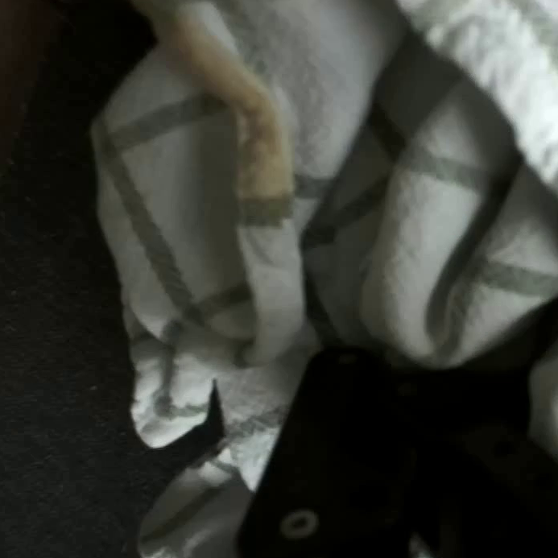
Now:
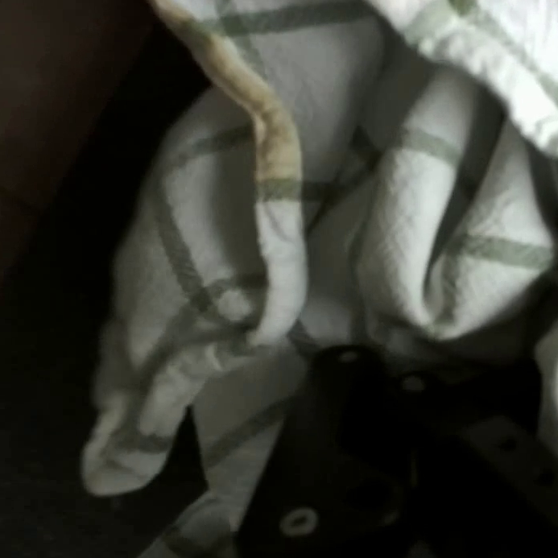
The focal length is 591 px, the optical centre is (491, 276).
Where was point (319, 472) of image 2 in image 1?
on the gripper
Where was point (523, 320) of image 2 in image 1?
moved
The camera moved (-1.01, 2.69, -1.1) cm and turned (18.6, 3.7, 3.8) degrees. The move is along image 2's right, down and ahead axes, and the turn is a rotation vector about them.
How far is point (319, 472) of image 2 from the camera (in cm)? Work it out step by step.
Same point in image 1: it moves with the camera, so can't triangulate
Estimated depth ~ 9.1 cm
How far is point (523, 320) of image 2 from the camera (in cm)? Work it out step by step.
Same point in image 1: it moved, so can't triangulate
Estimated depth ~ 11.9 cm
